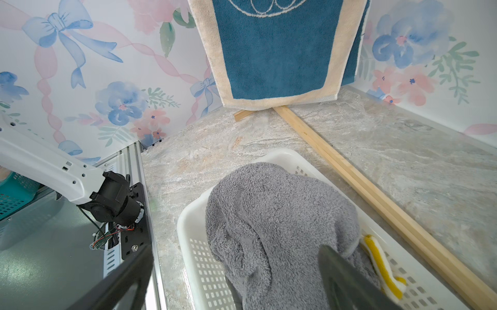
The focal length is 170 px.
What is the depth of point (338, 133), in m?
0.48
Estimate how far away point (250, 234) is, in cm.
23.0
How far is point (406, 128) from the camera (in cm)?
43.9
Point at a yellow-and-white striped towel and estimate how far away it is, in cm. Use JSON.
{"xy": [381, 265], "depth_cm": 20.8}
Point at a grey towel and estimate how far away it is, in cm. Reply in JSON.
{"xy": [268, 215], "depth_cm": 21.4}
